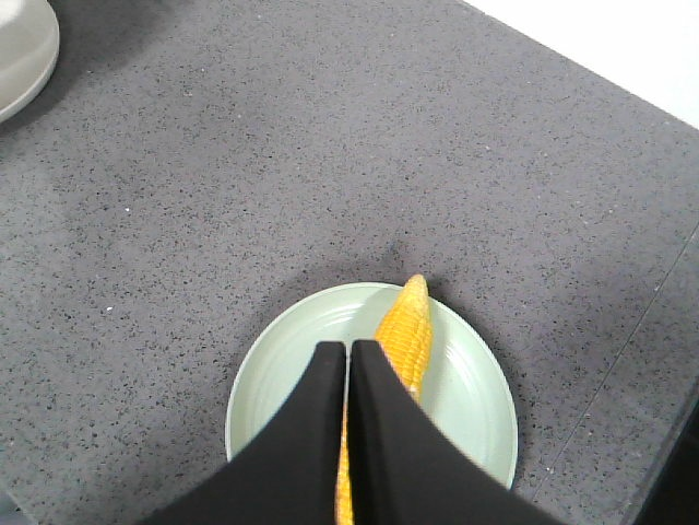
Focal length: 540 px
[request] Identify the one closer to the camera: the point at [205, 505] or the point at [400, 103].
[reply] point at [205, 505]
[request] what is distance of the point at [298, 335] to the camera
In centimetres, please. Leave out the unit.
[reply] 40.3
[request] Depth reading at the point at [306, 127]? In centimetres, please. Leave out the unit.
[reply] 50.3
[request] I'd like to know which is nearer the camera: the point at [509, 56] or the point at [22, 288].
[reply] point at [22, 288]
